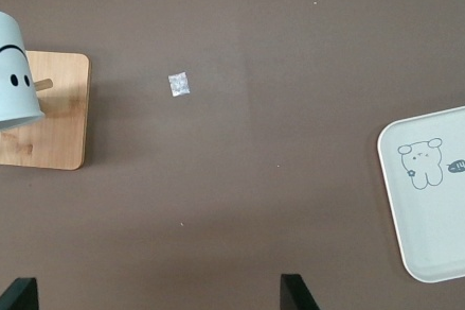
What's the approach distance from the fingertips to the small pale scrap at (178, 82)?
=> About 41.4 centimetres along the axis.
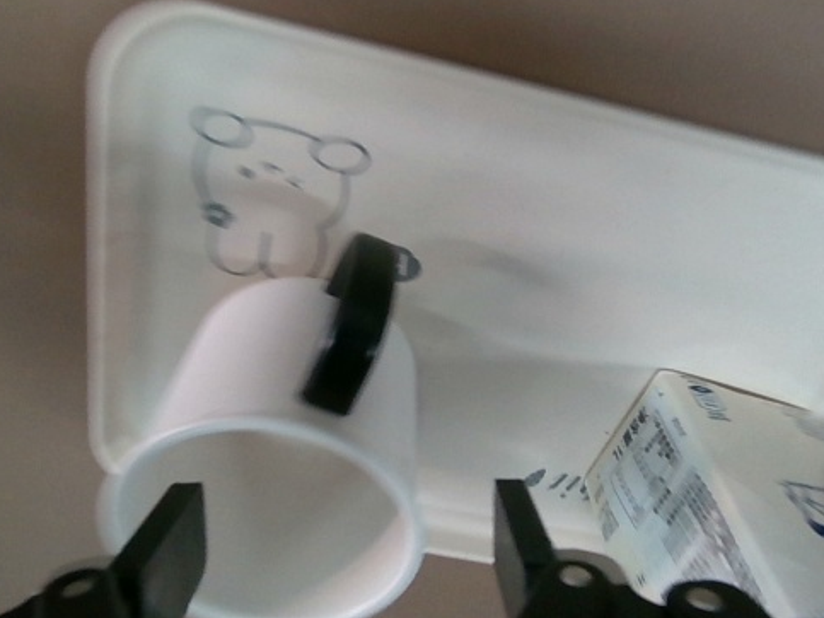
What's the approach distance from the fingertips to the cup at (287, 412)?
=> About 1.9 centimetres along the axis.
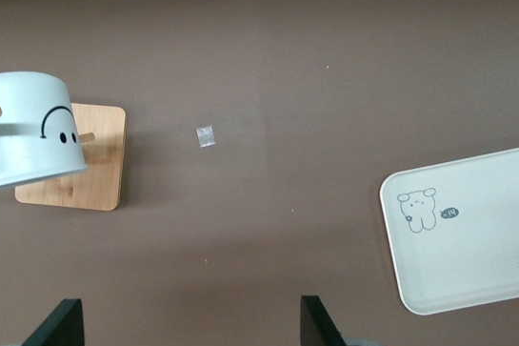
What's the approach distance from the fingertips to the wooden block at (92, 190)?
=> About 40.7 centimetres along the axis.
